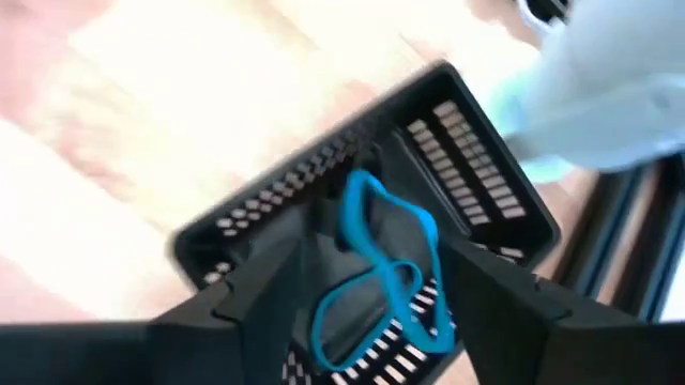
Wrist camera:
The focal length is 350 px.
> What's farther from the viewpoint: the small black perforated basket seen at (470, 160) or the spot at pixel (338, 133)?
small black perforated basket seen at (470, 160)
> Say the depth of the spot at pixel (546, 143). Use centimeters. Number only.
18.4
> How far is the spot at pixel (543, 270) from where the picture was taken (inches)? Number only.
9.4
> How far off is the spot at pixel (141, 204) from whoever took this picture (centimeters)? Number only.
17.3
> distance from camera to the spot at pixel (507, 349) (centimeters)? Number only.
7.1
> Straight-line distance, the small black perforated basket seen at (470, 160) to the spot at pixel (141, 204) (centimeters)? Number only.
17.5
